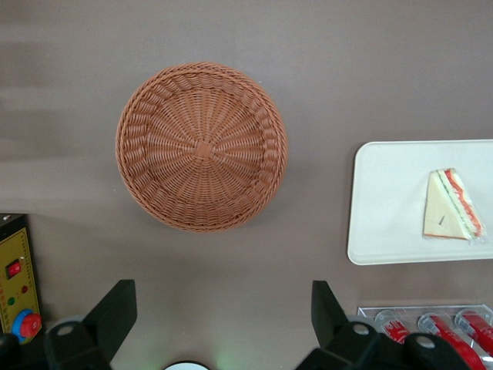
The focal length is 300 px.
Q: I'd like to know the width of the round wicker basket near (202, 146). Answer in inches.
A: 11.3
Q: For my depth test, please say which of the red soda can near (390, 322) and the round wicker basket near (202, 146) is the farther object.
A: red soda can
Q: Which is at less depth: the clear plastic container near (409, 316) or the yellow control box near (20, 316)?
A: yellow control box
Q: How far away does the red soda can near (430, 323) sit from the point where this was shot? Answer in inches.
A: 26.0
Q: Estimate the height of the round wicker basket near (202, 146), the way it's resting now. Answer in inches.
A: 2.4
